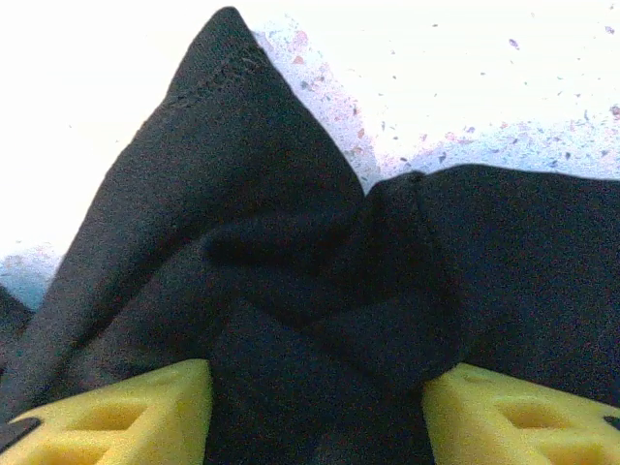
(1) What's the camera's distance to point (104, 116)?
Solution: 0.104 m.
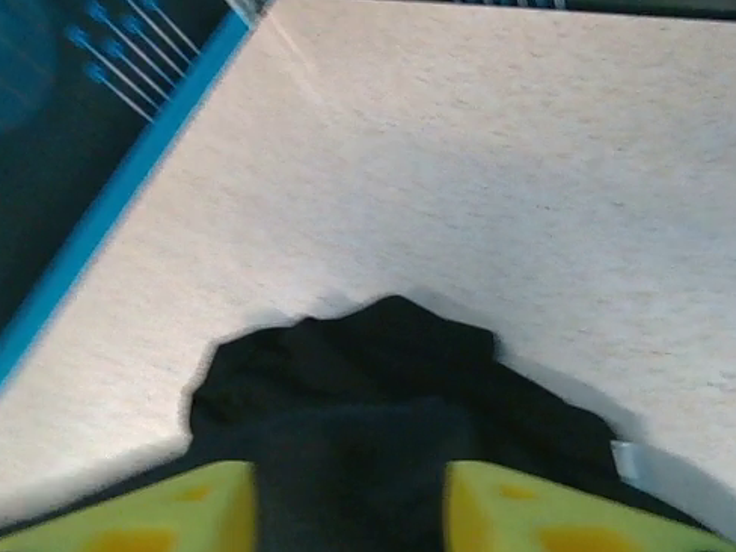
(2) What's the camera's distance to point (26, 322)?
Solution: 0.689 m.
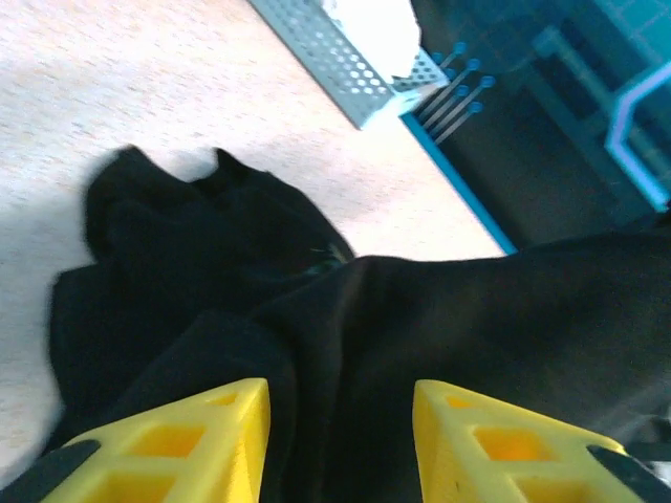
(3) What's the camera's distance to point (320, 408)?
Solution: 0.099 m.
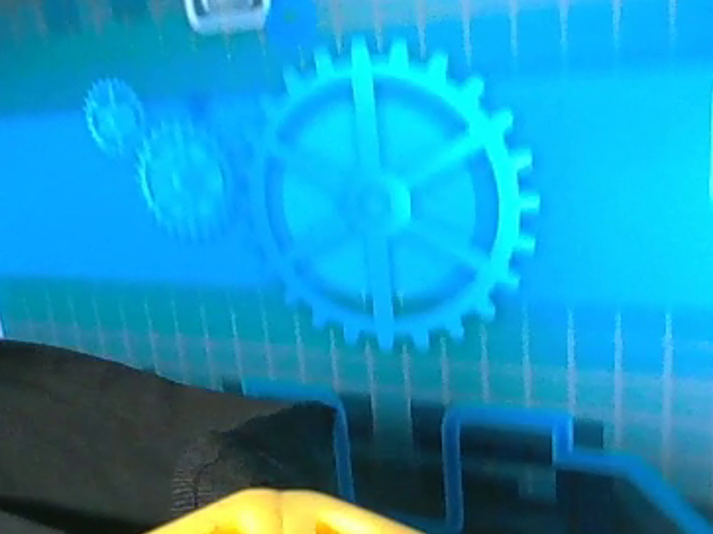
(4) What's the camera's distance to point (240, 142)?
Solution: 0.737 m.
